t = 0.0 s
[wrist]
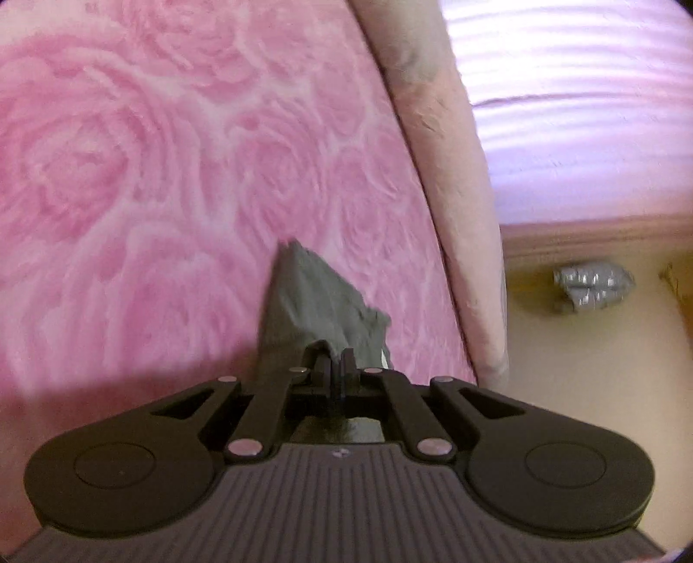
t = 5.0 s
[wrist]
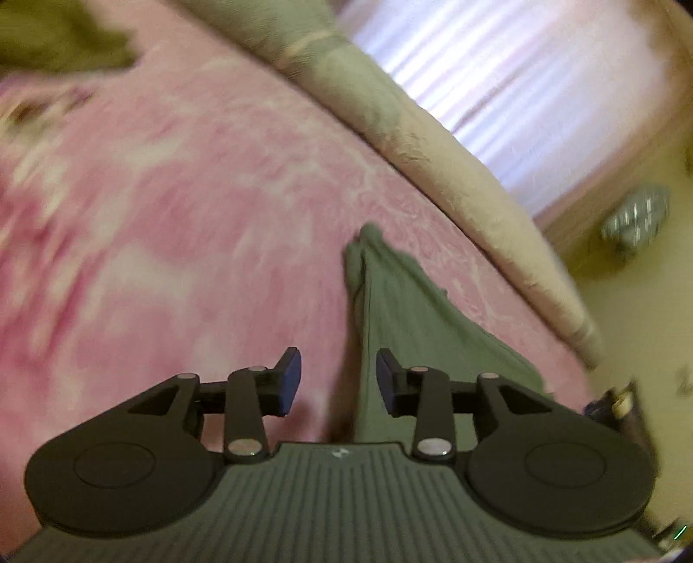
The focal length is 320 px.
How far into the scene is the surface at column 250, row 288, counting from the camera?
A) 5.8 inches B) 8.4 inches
B)
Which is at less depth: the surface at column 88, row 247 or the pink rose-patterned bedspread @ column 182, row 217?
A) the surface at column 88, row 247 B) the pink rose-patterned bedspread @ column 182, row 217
A)
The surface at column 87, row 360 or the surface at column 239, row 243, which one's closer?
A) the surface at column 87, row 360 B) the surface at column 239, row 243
A)
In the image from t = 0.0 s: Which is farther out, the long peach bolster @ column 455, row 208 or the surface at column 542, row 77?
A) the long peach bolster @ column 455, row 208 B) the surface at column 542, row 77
B)
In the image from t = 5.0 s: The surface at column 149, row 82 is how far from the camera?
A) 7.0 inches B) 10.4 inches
B)
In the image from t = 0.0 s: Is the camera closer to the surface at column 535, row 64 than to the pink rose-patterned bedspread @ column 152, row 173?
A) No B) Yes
A)
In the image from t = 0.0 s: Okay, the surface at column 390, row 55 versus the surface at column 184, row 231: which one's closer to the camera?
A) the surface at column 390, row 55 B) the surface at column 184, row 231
B)
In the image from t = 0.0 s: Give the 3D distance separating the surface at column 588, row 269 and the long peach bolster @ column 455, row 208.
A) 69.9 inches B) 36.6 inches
A)
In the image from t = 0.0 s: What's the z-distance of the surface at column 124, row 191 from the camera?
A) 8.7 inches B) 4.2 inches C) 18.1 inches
B)
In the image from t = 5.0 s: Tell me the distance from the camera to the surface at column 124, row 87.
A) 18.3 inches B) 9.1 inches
B)
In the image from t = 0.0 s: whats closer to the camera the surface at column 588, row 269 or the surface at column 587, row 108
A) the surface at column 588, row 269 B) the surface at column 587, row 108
B)
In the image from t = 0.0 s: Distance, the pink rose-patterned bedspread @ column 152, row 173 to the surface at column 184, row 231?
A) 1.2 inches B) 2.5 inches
A)
